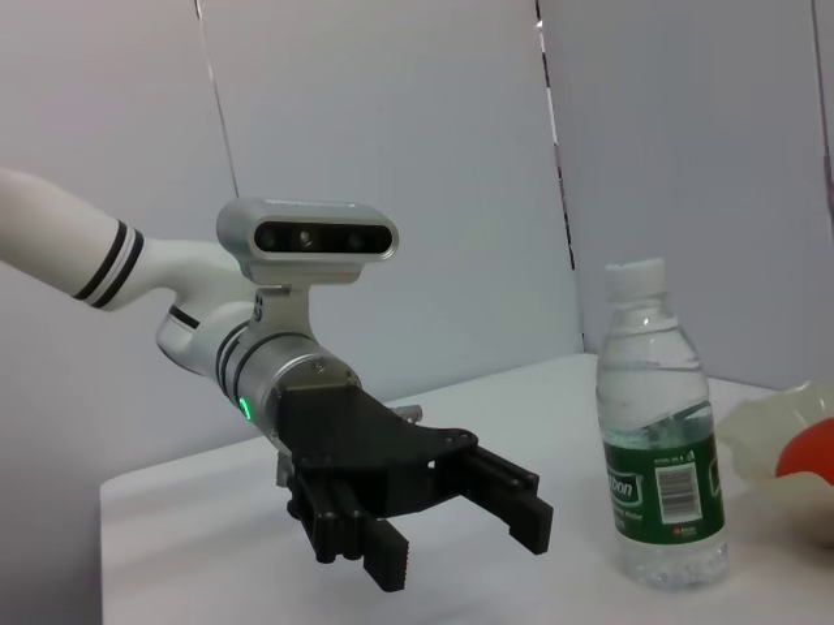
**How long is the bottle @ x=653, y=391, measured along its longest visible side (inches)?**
7 inches.

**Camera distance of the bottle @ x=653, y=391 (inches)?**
16 inches.

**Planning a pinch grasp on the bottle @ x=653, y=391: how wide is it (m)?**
0.06 metres.

